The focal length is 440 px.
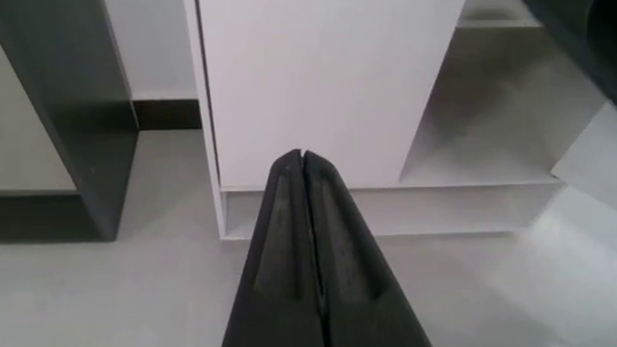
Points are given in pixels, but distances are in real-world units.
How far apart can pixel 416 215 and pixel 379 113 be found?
20.6cm

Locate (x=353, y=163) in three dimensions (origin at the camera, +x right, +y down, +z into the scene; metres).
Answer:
(0.045, -0.010, 0.456)

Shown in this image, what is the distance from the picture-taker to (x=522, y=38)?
570 mm

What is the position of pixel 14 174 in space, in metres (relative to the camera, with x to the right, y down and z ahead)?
(-0.295, 0.000, 0.413)

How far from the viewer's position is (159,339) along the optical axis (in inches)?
18.08

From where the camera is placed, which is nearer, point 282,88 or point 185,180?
point 282,88

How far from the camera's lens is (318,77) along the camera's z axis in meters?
0.368

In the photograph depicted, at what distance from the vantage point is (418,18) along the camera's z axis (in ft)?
1.104

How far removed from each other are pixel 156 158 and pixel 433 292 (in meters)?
0.404

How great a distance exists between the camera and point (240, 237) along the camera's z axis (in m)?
0.535

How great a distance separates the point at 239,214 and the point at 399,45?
11.35 inches

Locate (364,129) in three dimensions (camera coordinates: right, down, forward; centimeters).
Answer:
(5.1, -4.0, 42.0)

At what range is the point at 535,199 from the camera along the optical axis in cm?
54.7

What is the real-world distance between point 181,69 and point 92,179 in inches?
7.99

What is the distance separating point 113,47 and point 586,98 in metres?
0.535

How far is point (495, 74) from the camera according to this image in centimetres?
60.5

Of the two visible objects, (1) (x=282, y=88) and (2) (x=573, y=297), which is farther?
(2) (x=573, y=297)

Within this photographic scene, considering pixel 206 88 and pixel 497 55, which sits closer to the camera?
pixel 206 88

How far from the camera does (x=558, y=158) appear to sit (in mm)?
497

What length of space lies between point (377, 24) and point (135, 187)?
0.394 m

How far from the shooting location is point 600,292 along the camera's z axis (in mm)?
556
